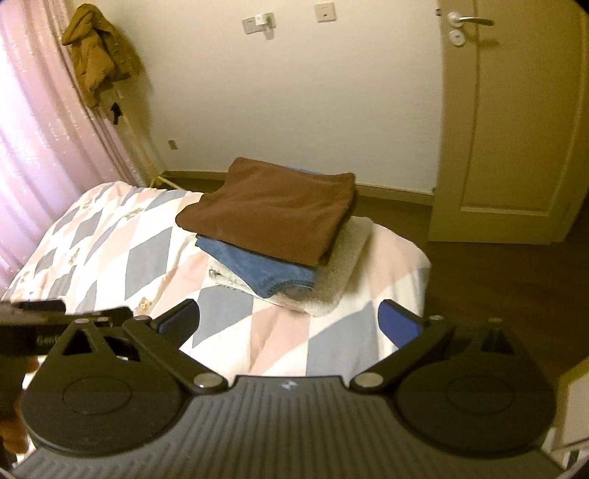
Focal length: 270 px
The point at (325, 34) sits 1014mm from the camera.
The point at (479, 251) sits 1220mm from the camera.
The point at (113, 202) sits 1069mm from the camera.
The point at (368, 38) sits 955mm from the camera.
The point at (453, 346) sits 73mm from the camera.
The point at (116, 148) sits 1743mm from the camera.
